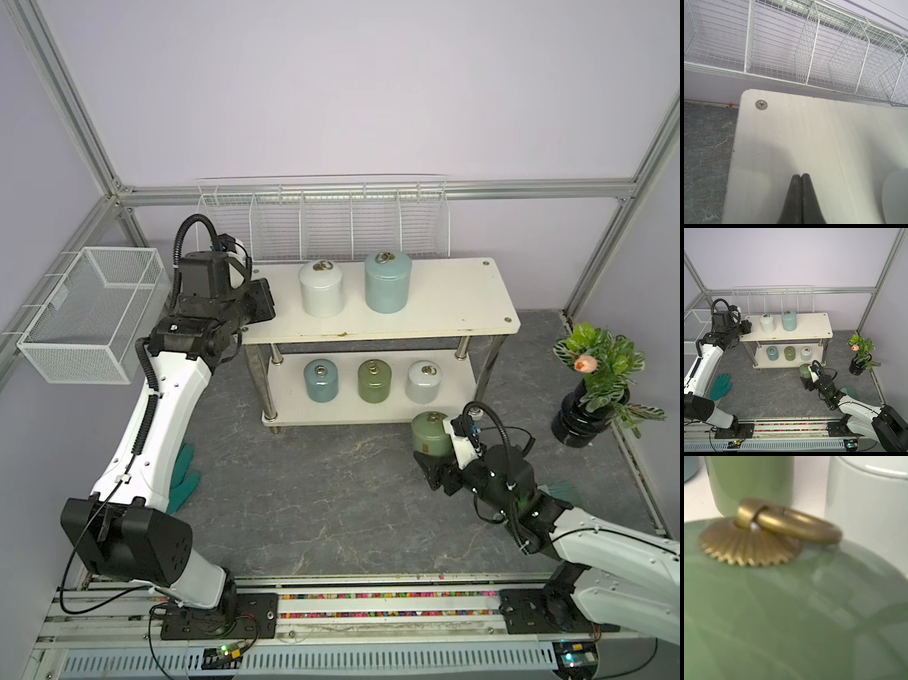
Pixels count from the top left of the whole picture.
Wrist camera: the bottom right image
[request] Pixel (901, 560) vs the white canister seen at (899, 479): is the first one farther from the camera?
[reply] Yes.
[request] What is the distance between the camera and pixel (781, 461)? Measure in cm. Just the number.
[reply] 21.1
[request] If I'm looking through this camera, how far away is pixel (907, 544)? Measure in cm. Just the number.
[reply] 18.4
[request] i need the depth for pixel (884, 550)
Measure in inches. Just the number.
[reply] 7.4
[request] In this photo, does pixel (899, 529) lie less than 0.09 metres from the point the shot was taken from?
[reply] No.
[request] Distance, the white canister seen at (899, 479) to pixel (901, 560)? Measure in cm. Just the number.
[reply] 5.9
